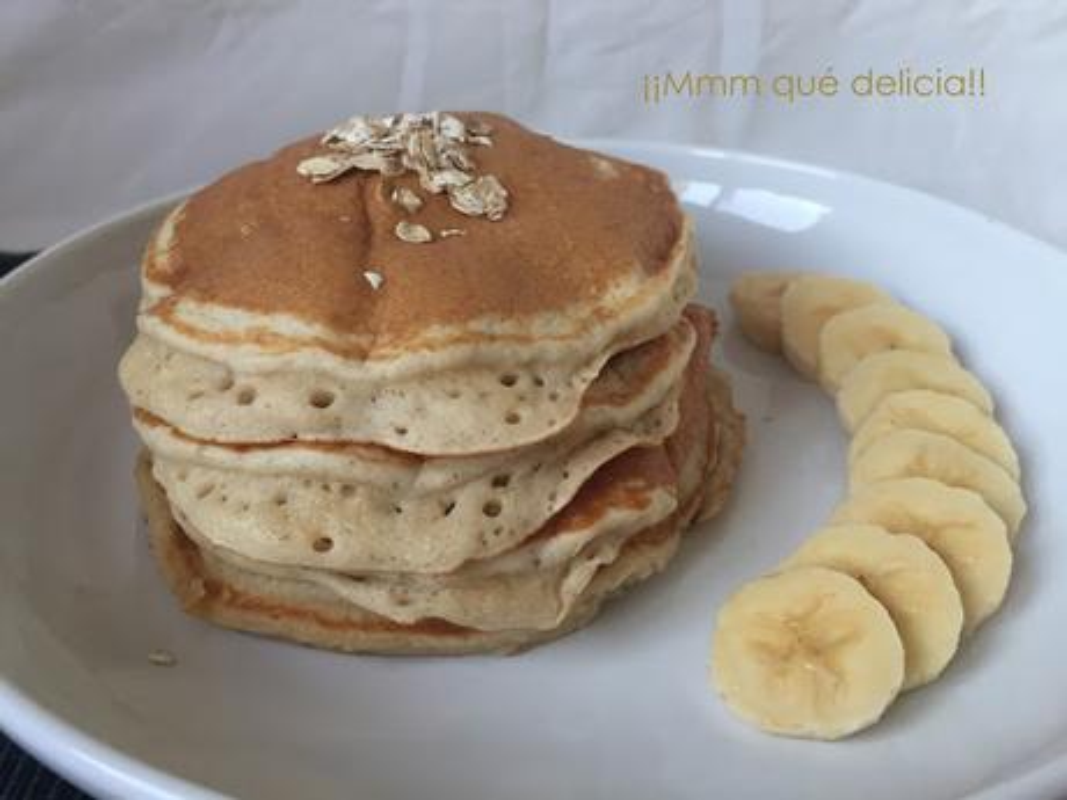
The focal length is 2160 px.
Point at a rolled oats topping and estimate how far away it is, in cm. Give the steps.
Position in the image: (418, 156)
Opposite edges: (323, 140), (506, 191)
Span in the image = √((506 − 323)² + (191 − 140)²) = 190 px
Actual span ≈ 3.8 cm
Distance from the camera = focal length × actual span ÷ span in the image = 2160 × 3.8 ÷ 190 = 43.2 cm
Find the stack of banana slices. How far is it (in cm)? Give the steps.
Position in the image: (884, 520)
Opposite edges: (847, 733), (894, 302)
Span in the image = √((894 − 847)² + (733 − 302)²) = 434 px
Actual span ≈ 8.1 cm
Distance from the camera = focal length × actual span ÷ span in the image = 2160 × 8.1 ÷ 434 = 40.3 cm
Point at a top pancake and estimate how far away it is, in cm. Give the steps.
Position in the image: (430, 295)
Opposite edges: (147, 281), (680, 249)
Span in the image = √((680 − 147)² + (281 − 249)²) = 534 px
Actual span ≈ 9.8 cm
Distance from the camera = focal length × actual span ÷ span in the image = 2160 × 9.8 ÷ 534 = 39.6 cm
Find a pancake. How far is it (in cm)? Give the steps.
Position in the image: (425, 386)
Opposite edges: (138, 427), (708, 348)
Span in the image = √((708 − 138)² + (427 − 348)²) = 575 px
Actual span ≈ 10.4 cm
Distance from the camera = focal length × actual span ÷ span in the image = 2160 × 10.4 ÷ 575 = 39.1 cm
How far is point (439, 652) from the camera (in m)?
0.398
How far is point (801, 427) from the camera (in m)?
0.466
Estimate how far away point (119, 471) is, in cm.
43.9
